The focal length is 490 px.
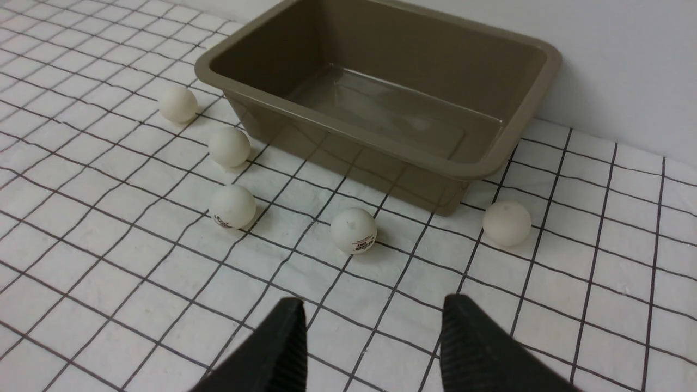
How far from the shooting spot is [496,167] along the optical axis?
13.98 inches

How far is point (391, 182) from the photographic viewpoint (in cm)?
42.6

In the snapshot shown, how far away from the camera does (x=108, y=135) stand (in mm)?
512

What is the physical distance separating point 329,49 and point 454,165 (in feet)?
0.968

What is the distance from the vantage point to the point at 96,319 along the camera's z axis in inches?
14.93

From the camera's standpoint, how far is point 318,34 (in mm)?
579

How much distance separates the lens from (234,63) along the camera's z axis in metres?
0.486

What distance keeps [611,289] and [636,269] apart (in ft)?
0.101

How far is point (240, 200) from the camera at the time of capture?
0.420 meters

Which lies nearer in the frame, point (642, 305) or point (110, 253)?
point (642, 305)

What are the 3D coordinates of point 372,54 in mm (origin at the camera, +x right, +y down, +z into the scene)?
(15, -171, 563)

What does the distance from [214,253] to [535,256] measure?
26.8cm

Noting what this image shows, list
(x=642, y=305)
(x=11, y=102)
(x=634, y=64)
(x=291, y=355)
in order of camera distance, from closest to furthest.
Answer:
(x=291, y=355), (x=642, y=305), (x=634, y=64), (x=11, y=102)

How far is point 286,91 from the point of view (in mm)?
558

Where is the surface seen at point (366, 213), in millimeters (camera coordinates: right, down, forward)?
(6, 7, 404)

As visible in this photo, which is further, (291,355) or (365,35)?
(365,35)

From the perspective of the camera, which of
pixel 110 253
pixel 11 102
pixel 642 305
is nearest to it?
pixel 642 305

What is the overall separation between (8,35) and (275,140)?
442 millimetres

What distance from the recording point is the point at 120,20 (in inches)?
25.82

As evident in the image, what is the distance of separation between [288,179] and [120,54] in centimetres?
30.8

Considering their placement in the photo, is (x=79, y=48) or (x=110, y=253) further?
(x=79, y=48)

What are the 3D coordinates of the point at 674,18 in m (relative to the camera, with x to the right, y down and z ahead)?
(0.269, -0.160, 0.422)

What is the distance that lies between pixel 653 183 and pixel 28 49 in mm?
725
